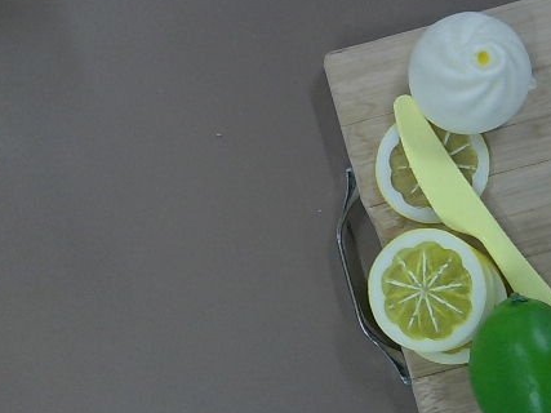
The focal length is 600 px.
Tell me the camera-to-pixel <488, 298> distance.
~0.291 m.
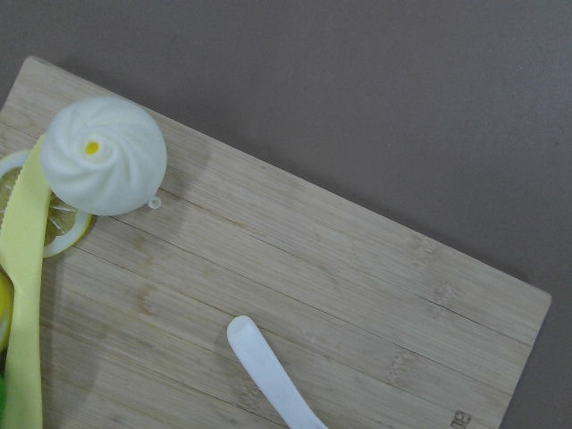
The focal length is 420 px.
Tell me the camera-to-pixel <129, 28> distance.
~0.247 m.
